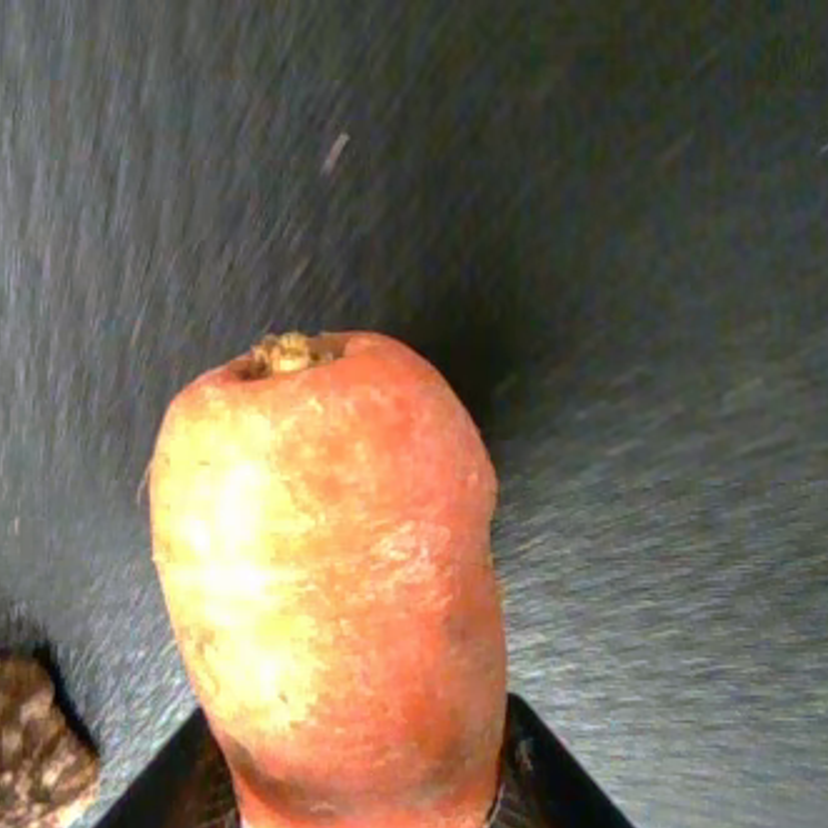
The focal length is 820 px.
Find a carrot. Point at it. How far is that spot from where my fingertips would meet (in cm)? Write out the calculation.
Where the fingertips would meet: at (364, 738), depth ~ 9.5 cm
Carrot: at (328, 589), depth ~ 6.8 cm
Forward = object depth - fingertip depth = 6.8 - 9.5 = -2.7 cm
Right of the fingertips ~ -0.3 cm
Down from the fingertips ~ -2.2 cm
Total distance = sqrt(forward**2 + right**2 + down**2) = sqrt((-2.7)**2 + (-0.3)**2 + (-2.2)**2) = 3.5 cm
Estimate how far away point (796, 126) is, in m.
0.094
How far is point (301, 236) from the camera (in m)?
0.096
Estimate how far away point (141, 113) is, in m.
0.091
